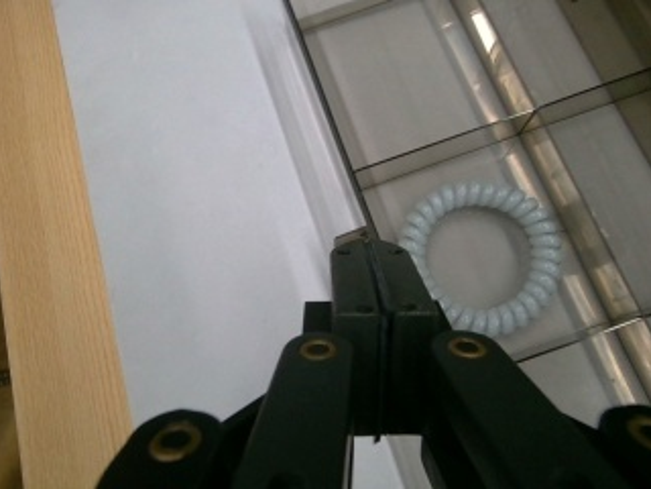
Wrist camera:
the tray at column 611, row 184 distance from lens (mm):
155
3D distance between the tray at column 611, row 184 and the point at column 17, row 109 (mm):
253
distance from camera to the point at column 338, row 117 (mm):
170
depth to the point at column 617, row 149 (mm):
158
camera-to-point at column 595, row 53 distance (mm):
166
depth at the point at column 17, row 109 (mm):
205
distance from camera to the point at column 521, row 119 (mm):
164
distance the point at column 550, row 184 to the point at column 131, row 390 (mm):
163
